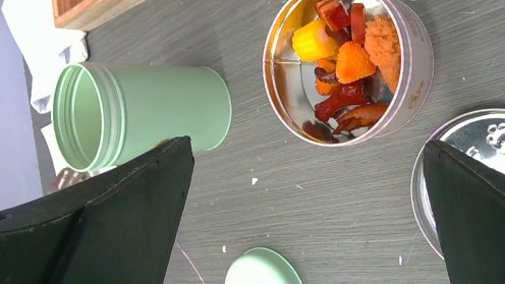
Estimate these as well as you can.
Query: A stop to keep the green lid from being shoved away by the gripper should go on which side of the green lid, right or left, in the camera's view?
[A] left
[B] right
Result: [A] left
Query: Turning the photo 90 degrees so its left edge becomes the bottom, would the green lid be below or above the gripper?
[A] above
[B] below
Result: [B] below
